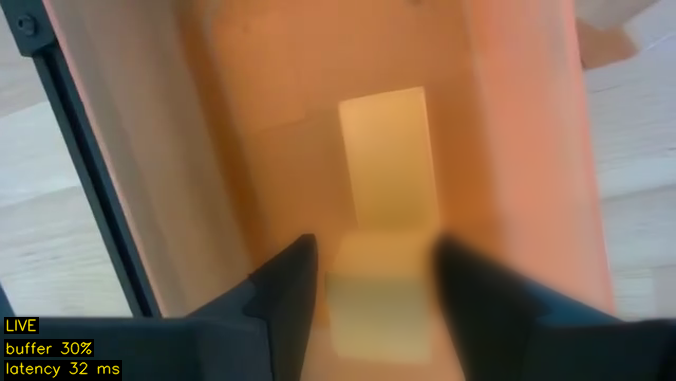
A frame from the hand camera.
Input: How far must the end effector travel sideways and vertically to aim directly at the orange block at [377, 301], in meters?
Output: 0.001 metres right / 0.009 metres down
